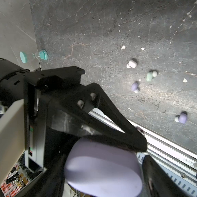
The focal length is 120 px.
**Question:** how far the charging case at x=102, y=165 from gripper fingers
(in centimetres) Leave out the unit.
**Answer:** 1.6

